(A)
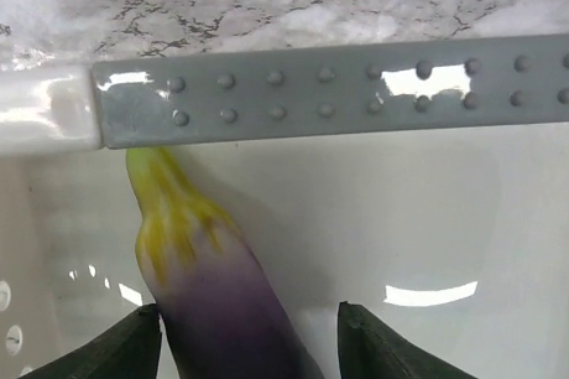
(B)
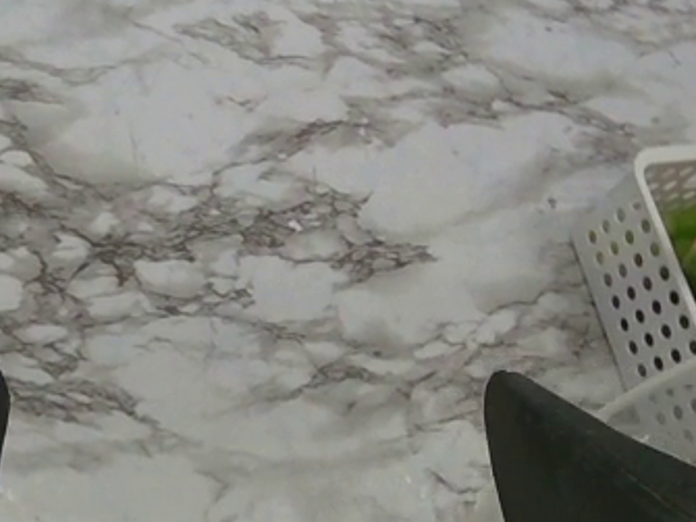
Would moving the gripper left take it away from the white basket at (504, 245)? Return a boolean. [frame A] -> true
